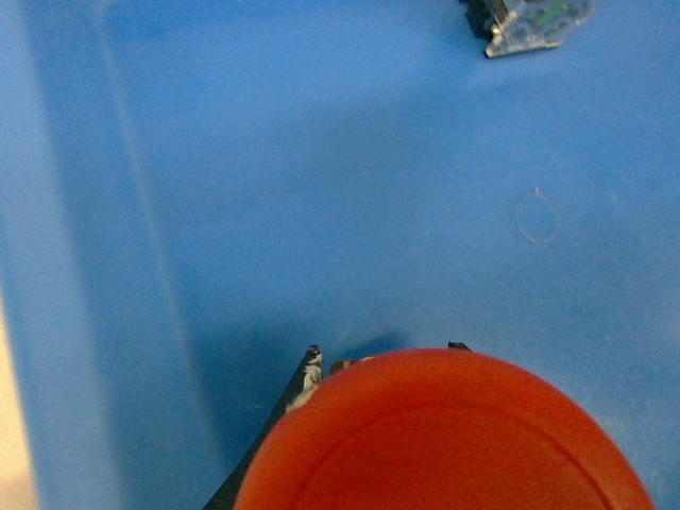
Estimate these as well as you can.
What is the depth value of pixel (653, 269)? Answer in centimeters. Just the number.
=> 14.1
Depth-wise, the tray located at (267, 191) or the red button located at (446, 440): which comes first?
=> red button
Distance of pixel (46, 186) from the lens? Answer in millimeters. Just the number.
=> 110
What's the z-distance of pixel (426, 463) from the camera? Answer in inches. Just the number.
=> 2.4
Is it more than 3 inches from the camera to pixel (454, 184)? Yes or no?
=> yes
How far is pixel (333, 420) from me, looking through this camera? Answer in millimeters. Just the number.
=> 65
